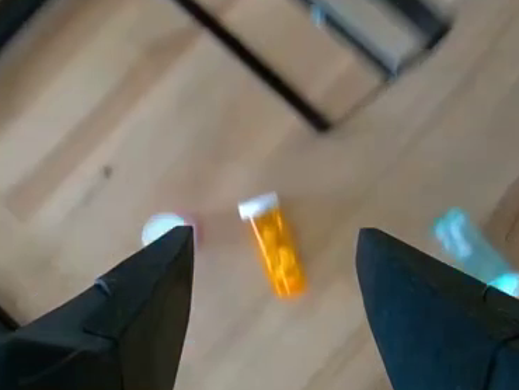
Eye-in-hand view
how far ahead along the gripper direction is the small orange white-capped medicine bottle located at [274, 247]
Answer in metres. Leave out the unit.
0.165
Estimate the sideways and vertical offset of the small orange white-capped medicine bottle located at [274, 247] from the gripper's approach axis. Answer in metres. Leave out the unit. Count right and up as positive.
(0.010, -0.093)
